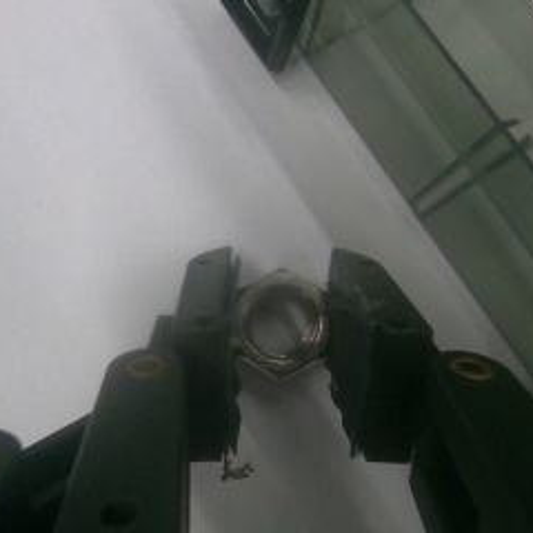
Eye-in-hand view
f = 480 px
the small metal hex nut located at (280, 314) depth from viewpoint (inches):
3.7
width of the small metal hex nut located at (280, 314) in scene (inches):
0.7
